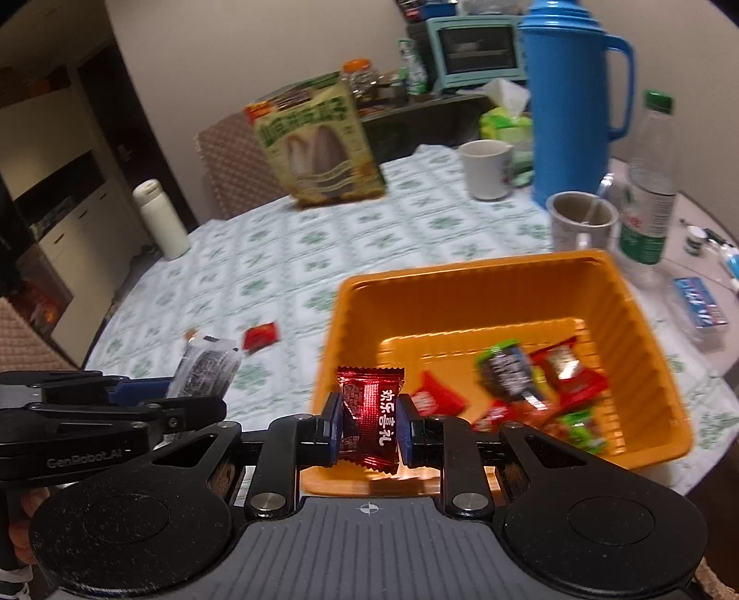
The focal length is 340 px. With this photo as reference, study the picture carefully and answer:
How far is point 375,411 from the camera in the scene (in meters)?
0.135

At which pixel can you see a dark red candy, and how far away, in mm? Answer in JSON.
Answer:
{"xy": [370, 416], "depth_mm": 134}

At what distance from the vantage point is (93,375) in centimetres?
15.6

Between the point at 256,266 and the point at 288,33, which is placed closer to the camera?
the point at 256,266

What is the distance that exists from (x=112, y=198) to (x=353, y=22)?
259.5 centimetres

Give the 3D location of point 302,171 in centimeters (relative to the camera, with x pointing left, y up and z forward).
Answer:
(12.0, 27.3, 59.1)

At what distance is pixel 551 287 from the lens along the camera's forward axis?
30.3 centimetres

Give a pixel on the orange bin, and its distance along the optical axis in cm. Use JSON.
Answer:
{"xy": [646, 331], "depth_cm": 20.8}

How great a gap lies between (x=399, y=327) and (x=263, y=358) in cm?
16.3

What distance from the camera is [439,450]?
90 millimetres

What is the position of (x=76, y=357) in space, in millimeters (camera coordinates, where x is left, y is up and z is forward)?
(1906, -249, 1660)

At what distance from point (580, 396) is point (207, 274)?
0.592 m

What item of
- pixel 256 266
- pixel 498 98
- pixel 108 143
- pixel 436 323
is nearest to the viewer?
pixel 436 323

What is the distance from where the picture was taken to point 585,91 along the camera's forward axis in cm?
30.1

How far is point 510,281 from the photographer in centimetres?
30.8

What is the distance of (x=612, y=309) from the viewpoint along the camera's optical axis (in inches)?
9.97

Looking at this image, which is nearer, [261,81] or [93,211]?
[261,81]

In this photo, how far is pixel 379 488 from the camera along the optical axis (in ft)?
0.623

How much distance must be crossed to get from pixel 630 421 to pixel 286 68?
1.526 m
